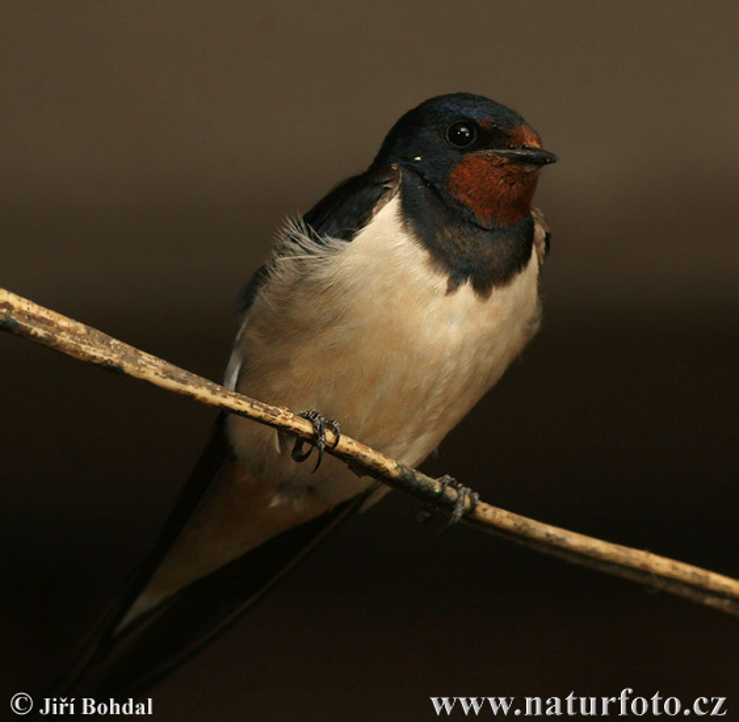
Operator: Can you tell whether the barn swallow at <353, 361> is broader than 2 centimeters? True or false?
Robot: true
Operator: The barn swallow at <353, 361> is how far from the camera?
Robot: It's about 34.6 centimeters away.
